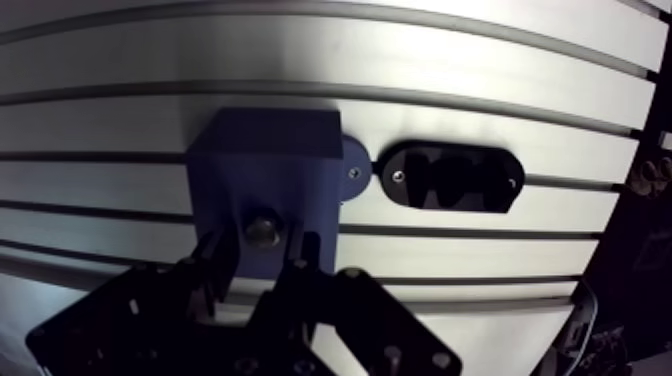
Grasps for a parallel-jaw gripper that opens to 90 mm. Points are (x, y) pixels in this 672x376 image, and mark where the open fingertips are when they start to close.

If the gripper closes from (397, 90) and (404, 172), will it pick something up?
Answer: No

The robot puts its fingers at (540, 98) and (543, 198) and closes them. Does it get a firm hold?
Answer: No

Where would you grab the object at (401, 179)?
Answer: [[454, 213], [460, 124]]

